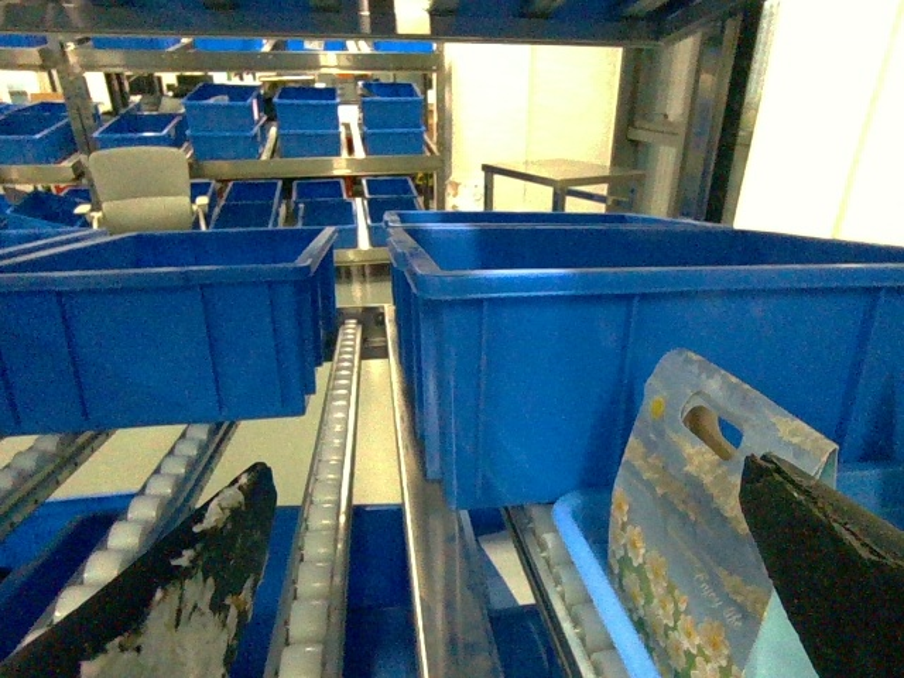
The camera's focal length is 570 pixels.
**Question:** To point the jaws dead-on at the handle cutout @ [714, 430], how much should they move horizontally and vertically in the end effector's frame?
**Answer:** The in-plane displacement from the gripper axis to the handle cutout @ [714, 430] amounts to 10.9 cm right and 10.0 cm down.

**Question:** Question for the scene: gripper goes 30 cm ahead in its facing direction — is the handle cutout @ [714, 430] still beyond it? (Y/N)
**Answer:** N.

